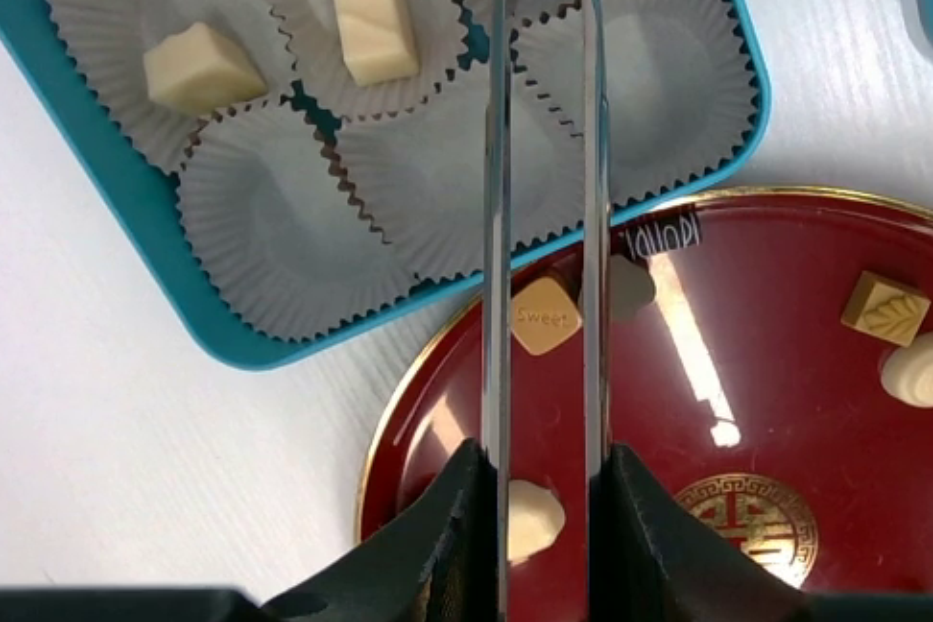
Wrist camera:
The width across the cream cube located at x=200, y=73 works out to 30mm.
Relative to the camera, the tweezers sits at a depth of 145mm.
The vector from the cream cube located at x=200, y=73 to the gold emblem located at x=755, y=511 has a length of 254mm.
